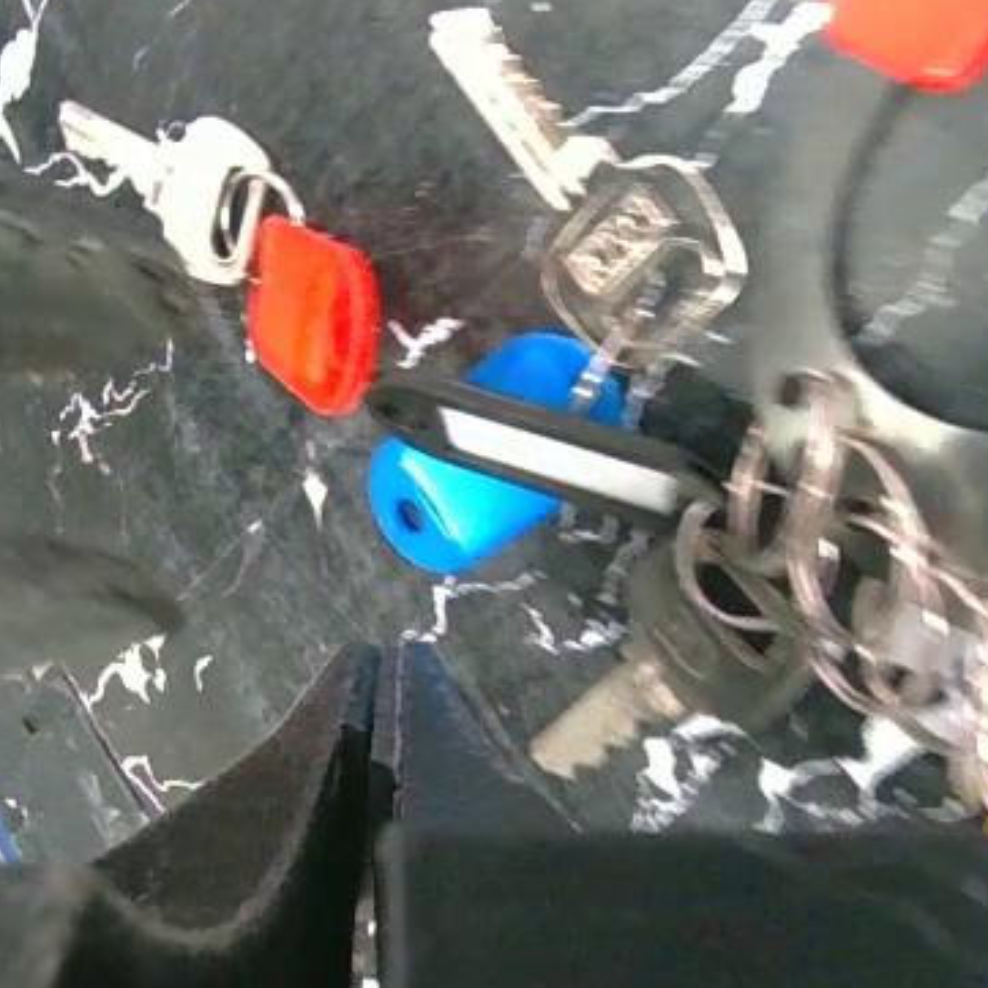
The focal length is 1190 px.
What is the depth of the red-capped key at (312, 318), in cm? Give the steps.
Physical size ≈ 2.5 cm
Edge pixels: (305, 403), (320, 232)
Apparent size = √((320 - 305)² + (403 - 232)²) = 172 px
Depth = focal length × physical size / apparent size = 1190 × 2.5 / 172 = 17.3 cm
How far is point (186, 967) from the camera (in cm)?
4.5
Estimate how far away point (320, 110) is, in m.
0.172
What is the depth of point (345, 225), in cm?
17.5
